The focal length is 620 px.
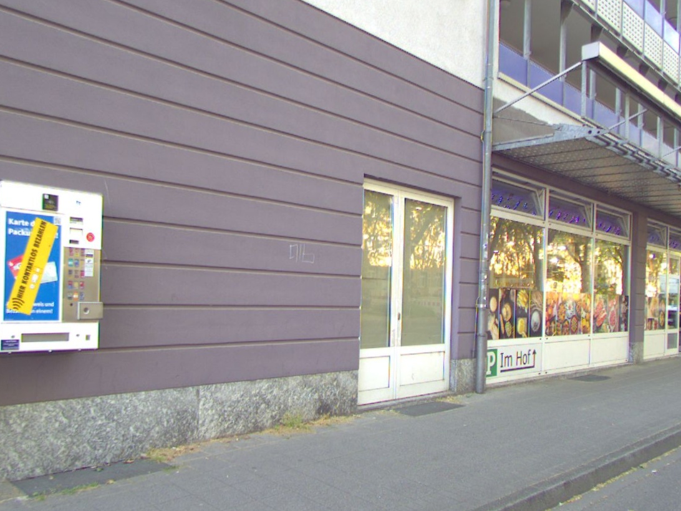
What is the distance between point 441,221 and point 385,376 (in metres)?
2.15

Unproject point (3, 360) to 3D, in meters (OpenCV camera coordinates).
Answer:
(-2.20, 0.66, 3.86)

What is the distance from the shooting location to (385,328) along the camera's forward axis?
7098mm

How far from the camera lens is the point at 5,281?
11.9 ft

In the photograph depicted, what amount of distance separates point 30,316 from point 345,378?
340cm

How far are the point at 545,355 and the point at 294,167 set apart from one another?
239 inches

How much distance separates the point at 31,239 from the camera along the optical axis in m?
3.77

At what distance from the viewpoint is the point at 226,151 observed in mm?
5300

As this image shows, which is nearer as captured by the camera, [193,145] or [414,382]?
[193,145]

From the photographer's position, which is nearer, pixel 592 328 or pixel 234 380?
pixel 234 380

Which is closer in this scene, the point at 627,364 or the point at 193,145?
the point at 193,145

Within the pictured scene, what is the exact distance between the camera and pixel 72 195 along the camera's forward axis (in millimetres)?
4003

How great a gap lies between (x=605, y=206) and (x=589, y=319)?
234cm

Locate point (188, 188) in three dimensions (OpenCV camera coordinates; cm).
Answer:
(-124, -53, 501)

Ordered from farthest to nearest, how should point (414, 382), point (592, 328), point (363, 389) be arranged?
point (592, 328)
point (414, 382)
point (363, 389)

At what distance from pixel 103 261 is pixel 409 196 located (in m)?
4.10

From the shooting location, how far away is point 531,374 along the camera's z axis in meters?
9.66

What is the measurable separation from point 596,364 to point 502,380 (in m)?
3.56

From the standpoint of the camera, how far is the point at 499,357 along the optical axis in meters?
8.98

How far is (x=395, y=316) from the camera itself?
23.7 ft

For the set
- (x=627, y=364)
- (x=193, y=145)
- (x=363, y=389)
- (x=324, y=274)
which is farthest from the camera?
(x=627, y=364)

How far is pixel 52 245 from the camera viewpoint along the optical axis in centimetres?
387

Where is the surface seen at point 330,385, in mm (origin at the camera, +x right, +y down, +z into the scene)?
(-111, 1268, 6185)
